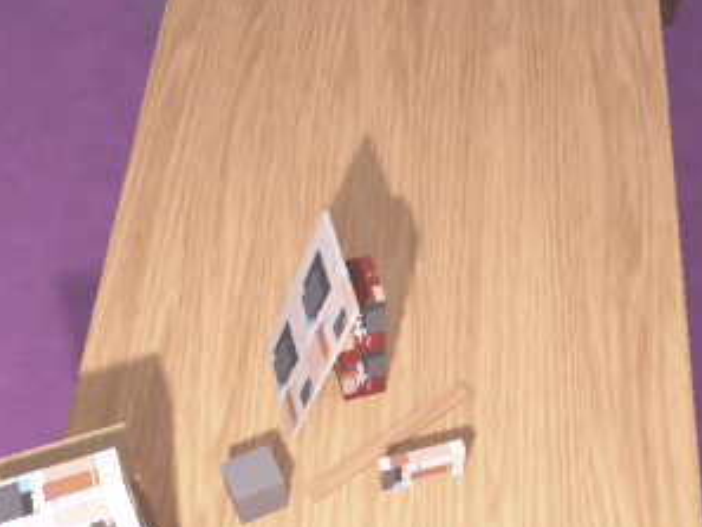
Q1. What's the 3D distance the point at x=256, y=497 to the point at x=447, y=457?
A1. 18.4 centimetres

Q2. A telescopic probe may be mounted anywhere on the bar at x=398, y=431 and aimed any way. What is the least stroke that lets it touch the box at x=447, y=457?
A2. 1.9 centimetres

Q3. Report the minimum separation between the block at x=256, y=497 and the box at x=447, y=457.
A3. 9.0 centimetres

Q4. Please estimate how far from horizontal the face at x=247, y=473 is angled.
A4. 0°

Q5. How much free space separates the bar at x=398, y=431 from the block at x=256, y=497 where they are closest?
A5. 2.0 centimetres

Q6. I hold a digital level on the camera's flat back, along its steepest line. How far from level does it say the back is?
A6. 36°

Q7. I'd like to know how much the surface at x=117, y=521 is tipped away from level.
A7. 77°

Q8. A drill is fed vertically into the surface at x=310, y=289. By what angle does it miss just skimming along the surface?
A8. 20°

